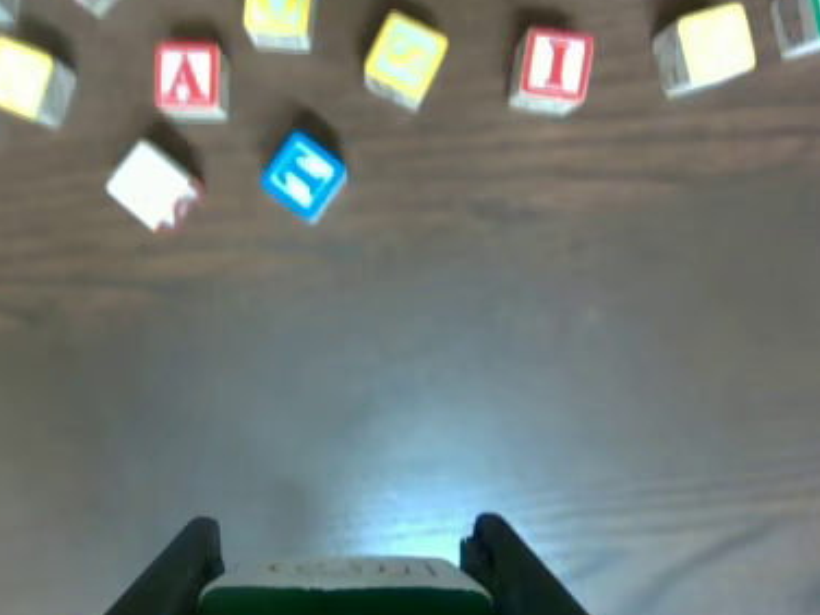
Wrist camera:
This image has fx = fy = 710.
Q: If the camera image were flipped horizontally, on which side of the block located at (411,46) would the wooden cube located at (552,64) appear, right or left?
A: left
Q: If a robot told to pick up whichever of the wooden cube located at (552,64) or the block located at (411,46) is on the right grabbed the wrong one, which did it grab?
A: the block
